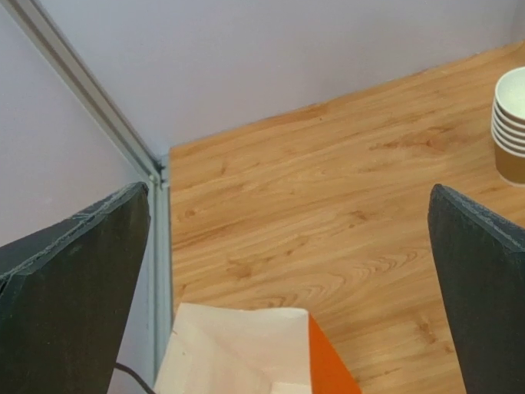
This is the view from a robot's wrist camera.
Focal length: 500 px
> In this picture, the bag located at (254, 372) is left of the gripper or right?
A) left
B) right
A)
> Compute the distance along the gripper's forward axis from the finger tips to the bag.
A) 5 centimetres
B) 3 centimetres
A)
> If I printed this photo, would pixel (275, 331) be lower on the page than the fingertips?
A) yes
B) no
A)
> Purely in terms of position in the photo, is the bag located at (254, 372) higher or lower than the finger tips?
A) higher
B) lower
B)
